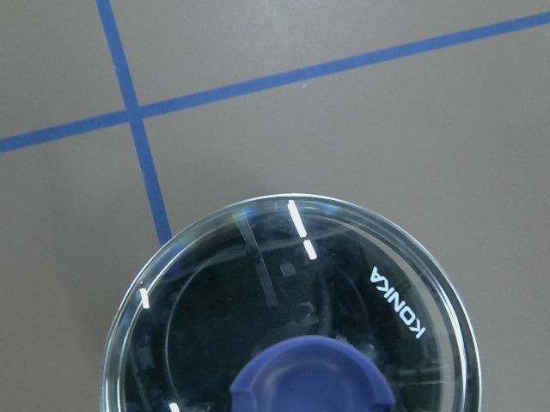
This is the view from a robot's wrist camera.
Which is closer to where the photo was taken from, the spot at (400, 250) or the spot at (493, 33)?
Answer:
spot at (400, 250)
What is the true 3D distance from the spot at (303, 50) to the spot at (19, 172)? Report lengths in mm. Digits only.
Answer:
245
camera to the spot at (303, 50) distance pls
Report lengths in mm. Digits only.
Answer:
336
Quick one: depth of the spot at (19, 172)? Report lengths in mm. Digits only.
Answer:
303
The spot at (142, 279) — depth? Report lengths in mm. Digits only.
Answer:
212
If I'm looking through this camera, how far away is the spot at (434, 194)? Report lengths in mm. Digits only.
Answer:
334
